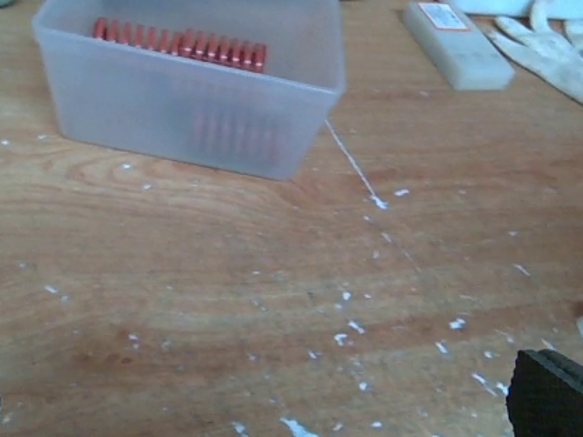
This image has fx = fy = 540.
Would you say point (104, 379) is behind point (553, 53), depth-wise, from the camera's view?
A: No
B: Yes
A
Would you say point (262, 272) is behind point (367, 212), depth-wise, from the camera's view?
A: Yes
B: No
B
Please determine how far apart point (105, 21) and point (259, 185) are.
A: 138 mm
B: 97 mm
A
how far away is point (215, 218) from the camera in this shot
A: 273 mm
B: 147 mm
A
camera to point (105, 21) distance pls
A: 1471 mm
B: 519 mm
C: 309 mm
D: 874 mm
C
